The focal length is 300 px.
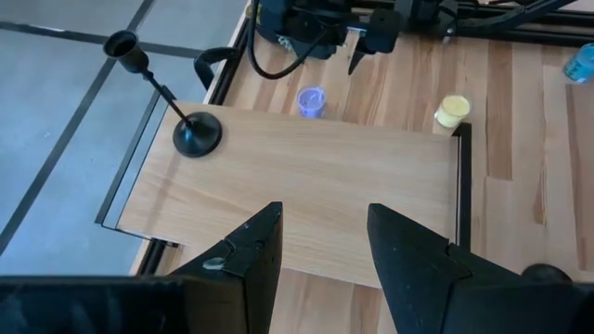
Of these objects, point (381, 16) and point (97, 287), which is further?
point (381, 16)

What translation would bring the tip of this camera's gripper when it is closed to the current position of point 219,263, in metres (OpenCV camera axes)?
(-0.027, 0.001, -0.046)

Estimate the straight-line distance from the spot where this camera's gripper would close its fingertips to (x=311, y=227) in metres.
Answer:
0.244

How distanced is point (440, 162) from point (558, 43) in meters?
0.457

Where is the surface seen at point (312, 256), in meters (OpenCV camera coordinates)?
(0.015, 0.098, 0.336)

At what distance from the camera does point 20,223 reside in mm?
1529

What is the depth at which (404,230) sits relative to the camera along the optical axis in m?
0.081

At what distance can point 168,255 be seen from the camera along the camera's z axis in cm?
50.2

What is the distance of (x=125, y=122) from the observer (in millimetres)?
1731

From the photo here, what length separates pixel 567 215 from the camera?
0.459 meters

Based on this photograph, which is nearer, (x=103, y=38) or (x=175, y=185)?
(x=175, y=185)

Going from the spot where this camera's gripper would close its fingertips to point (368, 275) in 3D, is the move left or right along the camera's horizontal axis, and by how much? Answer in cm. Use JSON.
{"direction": "right", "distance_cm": 6.4}

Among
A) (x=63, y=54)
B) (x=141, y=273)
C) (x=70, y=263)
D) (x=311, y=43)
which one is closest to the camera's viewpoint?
(x=311, y=43)

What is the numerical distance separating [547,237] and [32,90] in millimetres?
2627

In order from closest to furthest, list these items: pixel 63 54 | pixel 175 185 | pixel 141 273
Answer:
pixel 175 185 → pixel 141 273 → pixel 63 54

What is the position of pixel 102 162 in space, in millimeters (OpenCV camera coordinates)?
(-1074, -36, 1632)

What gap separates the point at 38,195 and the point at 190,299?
2076 mm

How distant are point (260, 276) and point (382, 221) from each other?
1.59 inches

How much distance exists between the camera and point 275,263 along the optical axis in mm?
90

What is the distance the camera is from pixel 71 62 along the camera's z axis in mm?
1984

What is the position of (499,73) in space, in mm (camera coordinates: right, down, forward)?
(384, -183, 569)

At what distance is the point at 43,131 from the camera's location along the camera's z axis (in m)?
1.763

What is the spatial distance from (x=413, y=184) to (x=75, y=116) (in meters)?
2.082

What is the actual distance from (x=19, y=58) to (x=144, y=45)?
90.3cm

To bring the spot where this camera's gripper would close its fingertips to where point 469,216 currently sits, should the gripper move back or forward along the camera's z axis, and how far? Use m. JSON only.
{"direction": "forward", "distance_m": 0.195}

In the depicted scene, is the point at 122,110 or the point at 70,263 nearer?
the point at 70,263

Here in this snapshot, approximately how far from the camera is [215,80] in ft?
2.067
